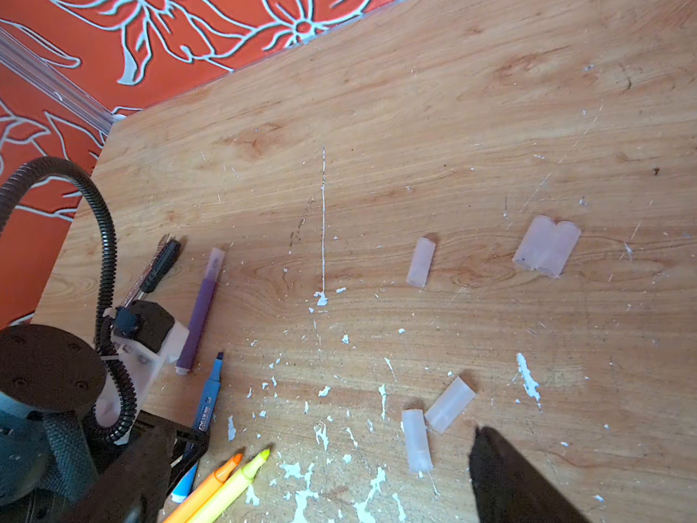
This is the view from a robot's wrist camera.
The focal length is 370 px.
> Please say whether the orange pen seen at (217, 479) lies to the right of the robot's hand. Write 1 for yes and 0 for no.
0
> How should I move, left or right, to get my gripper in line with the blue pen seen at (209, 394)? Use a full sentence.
To line up with the blue pen seen at (209, 394), the gripper must shift left.
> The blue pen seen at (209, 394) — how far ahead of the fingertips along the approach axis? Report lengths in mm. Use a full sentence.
The gripper's remaining advance to be level with the blue pen seen at (209, 394) is 198 millimeters.
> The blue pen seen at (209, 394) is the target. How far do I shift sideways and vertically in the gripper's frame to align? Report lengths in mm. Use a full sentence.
The in-plane displacement from the gripper axis to the blue pen seen at (209, 394) amounts to 105 millimeters to the left and 205 millimeters down.
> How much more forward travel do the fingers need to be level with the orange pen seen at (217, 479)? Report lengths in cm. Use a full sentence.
The fingertips would draw even with the orange pen seen at (217, 479) after a forward move of 13.6 centimeters.
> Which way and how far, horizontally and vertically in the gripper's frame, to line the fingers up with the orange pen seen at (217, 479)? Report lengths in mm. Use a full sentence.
Aligning the claw with the orange pen seen at (217, 479) in the gripper's frame takes 86 millimeters to the left and 232 millimeters down.
